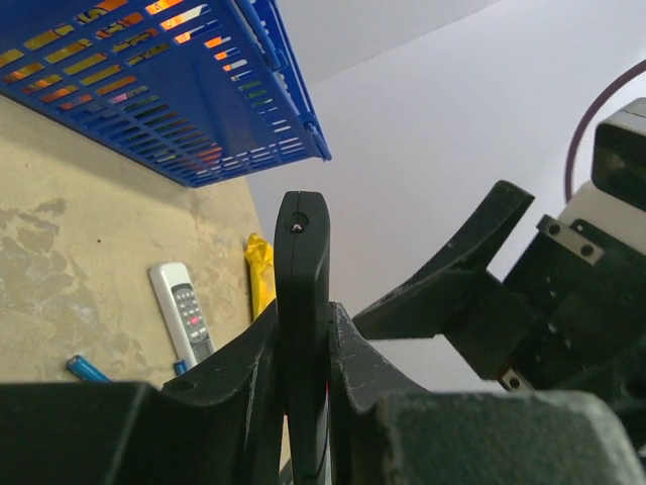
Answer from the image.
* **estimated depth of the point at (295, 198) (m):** 0.10
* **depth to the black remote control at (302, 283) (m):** 0.09
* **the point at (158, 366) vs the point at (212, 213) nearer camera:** point at (158, 366)
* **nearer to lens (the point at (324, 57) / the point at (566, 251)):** point at (566, 251)
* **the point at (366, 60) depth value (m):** 0.91
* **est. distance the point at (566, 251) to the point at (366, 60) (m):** 0.83
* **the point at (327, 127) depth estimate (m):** 0.91
